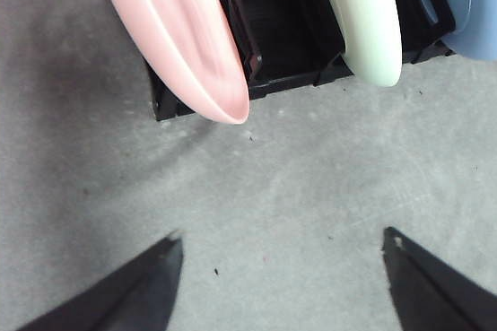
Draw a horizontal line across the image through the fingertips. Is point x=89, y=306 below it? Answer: yes
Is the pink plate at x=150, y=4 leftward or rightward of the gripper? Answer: left
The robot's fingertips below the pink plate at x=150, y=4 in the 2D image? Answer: yes
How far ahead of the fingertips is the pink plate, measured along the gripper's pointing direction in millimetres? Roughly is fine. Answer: 111 mm
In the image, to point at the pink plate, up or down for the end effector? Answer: up
